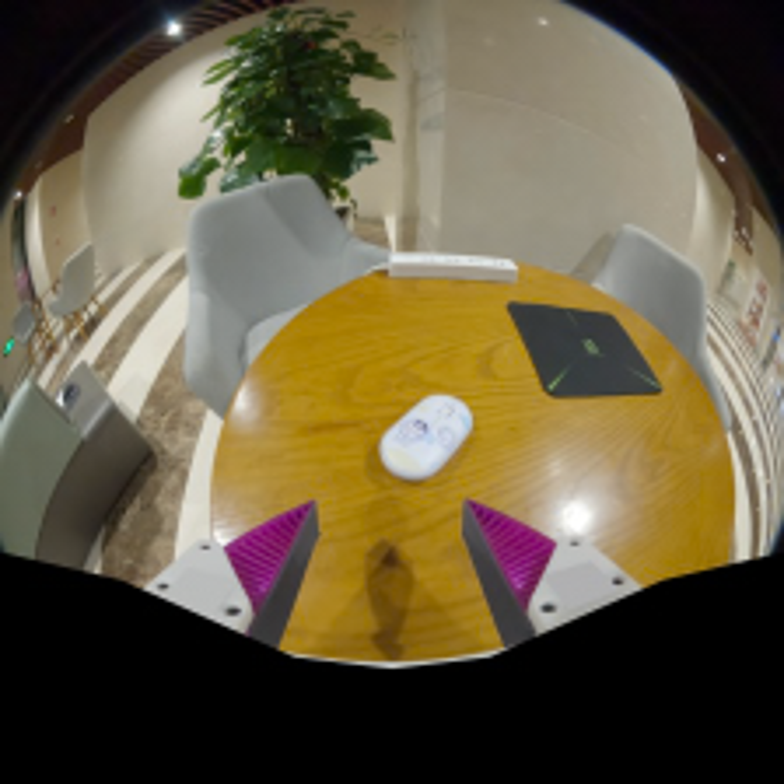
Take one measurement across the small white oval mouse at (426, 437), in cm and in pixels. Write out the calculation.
Real size ≈ 5.1 cm
Edges: (406, 417), (446, 456)
Apparent size = sqrt((446 - 406)^2 + (456 - 417)^2) = 56 px
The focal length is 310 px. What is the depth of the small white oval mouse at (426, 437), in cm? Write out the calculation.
Depth = focal length * real size / apparent size = 310 * 5.1 / 56 = 28.2 cm
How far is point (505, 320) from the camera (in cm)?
43.2
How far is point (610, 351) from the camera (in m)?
0.39
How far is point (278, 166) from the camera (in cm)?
92.6
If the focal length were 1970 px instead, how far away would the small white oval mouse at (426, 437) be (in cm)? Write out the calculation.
Depth = focal length * real size / apparent size = 1970 * 5.1 / 56 = 179.4 cm
